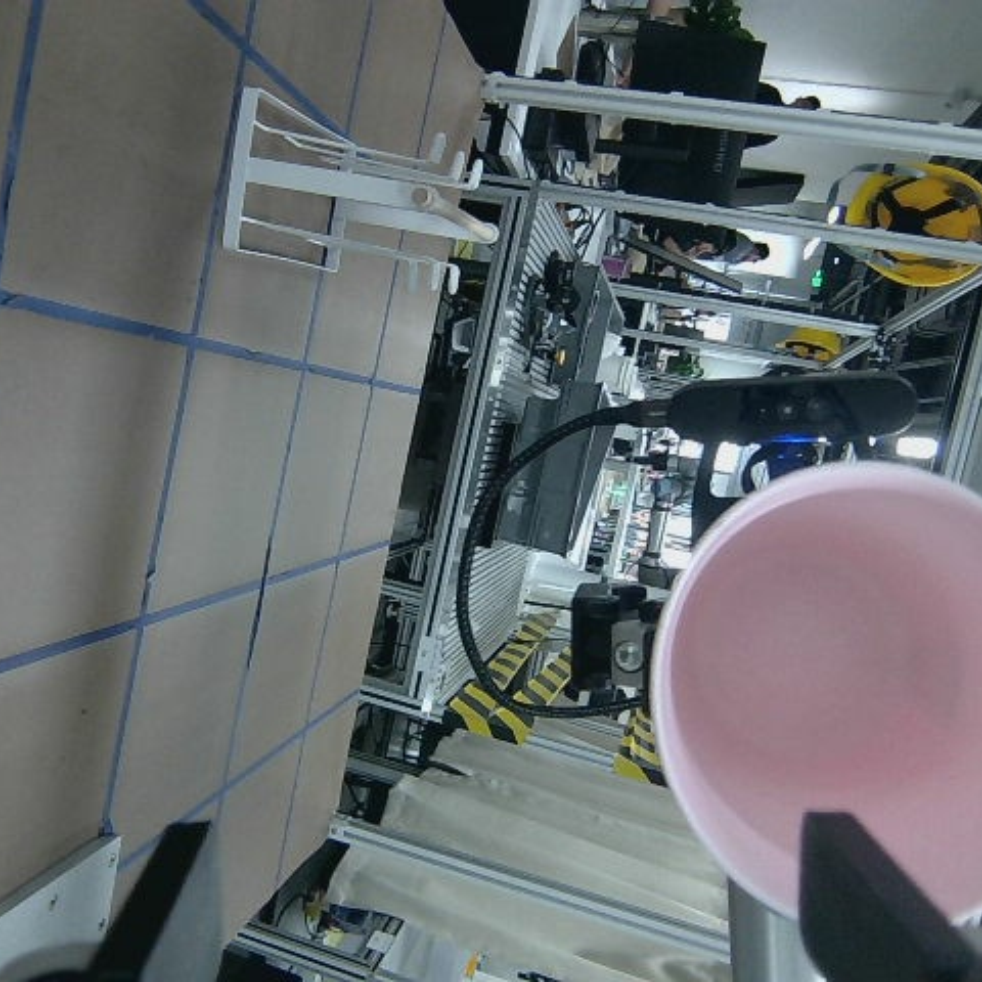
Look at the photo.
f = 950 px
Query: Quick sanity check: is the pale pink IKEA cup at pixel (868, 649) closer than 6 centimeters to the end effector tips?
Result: No
